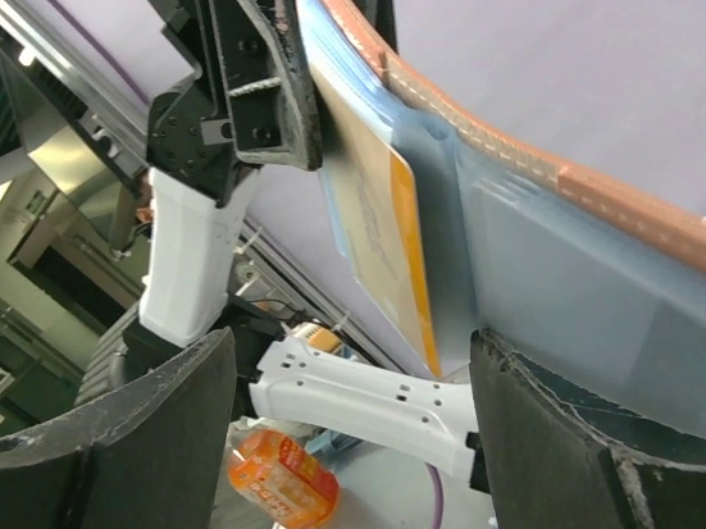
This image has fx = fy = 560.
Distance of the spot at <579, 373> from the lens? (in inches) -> About 4.4 in.
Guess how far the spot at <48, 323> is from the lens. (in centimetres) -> About 498.0 cm.
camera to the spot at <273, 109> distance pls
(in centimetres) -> About 18.5 cm.
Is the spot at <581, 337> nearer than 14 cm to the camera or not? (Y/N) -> Y.
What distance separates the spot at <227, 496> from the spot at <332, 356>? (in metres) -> About 3.225 m.
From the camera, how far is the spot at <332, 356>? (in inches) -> About 19.2 in.
